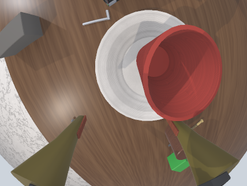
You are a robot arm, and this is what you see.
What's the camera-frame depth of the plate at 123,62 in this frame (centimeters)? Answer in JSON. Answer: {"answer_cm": 14.4}
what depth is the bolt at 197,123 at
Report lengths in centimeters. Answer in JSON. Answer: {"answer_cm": 19.5}
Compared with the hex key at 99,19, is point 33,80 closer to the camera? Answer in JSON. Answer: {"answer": false}
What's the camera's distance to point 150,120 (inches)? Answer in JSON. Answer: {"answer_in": 6.4}
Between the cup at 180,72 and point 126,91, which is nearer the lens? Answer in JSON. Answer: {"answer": "cup at 180,72"}
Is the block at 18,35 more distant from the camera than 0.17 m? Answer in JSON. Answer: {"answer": false}
